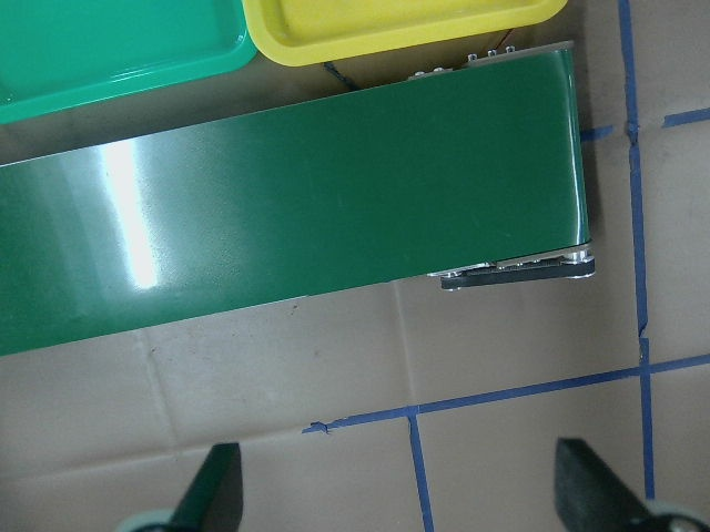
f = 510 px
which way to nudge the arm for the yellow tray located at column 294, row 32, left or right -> left
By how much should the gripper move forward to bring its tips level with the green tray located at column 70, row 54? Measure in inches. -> about 11.7 in
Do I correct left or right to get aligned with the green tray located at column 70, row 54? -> left
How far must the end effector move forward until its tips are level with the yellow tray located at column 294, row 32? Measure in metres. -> about 0.298 m
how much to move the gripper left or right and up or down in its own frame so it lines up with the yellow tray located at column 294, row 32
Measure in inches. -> left by 2.6 in; up by 9.1 in
